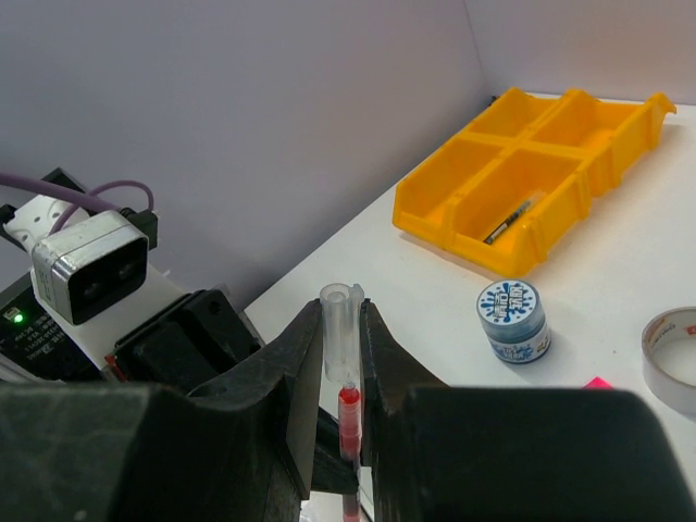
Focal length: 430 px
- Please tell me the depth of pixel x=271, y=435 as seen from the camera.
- 6.1cm
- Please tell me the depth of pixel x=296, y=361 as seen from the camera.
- 9.1cm
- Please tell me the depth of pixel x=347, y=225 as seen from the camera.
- 80.1cm
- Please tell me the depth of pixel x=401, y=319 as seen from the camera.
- 57.9cm
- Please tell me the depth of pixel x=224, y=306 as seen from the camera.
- 23.3cm
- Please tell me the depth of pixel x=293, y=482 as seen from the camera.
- 8.0cm
